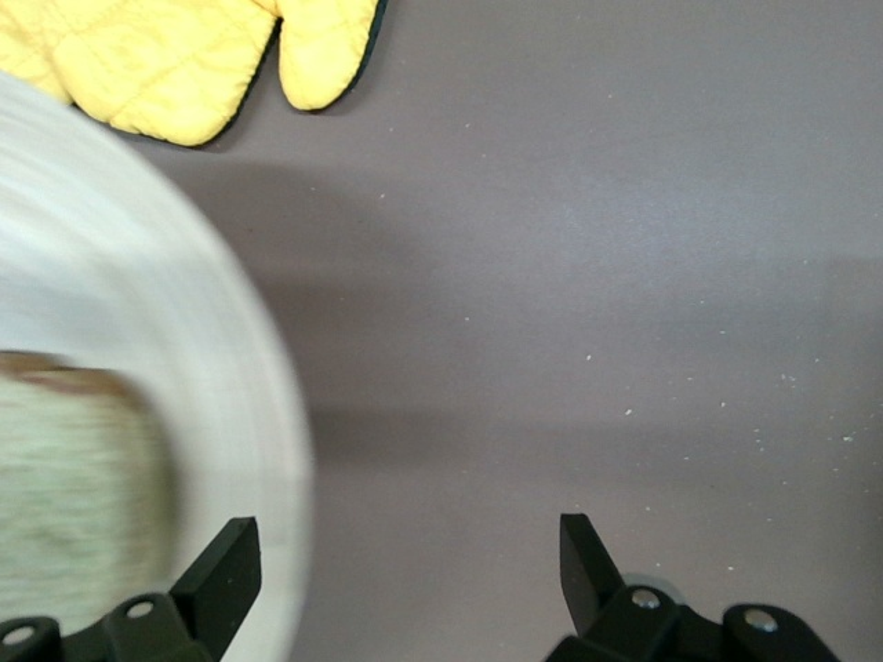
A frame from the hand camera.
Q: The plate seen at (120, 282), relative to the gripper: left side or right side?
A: left
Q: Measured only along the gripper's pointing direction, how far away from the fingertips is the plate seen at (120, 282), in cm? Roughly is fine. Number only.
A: 8
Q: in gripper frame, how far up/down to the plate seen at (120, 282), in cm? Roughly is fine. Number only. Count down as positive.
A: -7
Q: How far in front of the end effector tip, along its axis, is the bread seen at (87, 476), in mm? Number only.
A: 48
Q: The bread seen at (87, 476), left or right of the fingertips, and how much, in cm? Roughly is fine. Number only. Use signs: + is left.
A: 13
